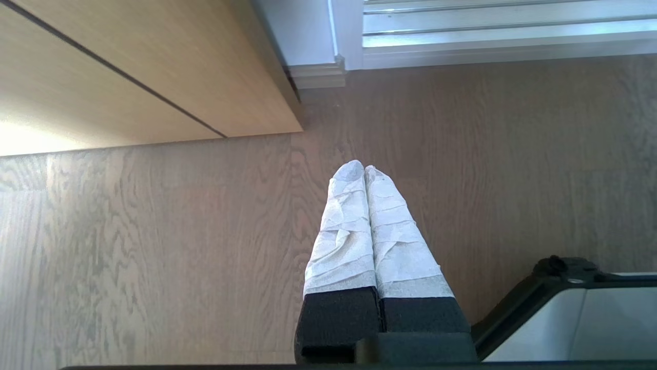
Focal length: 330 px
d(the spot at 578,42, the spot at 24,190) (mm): 1122
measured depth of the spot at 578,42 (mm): 604
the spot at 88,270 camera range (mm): 668
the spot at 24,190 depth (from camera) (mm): 686
